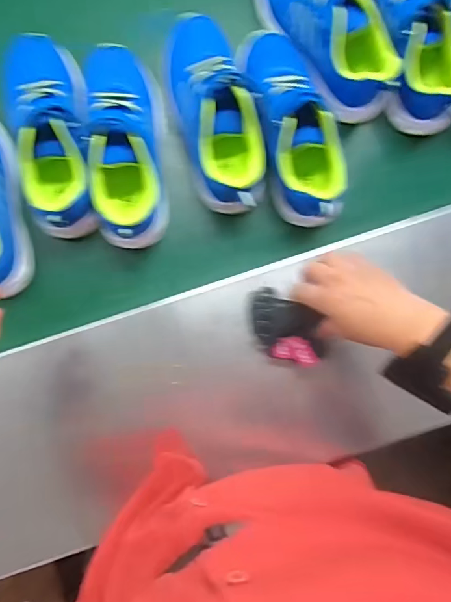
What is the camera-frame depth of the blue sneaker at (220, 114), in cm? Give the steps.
Edges: (186, 14), (242, 214)
True size parallel to the image plane ≈ 24.3 cm
Size in pixels = √((242 - 186)² + (214 - 14)²) = 208 px
Focal length ≈ 430 px
Depth = focal length · true size / size in pixels = 430 · 24.3 / 208 = 50.2 cm
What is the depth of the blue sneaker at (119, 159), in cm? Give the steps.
Edges: (114, 43), (134, 250)
True size parallel to the image plane ≈ 24.5 cm
Size in pixels = √((134 - 114)² + (250 - 43)²) = 208 px
Depth = focal length · true size / size in pixels = 430 · 24.5 / 208 = 50.6 cm
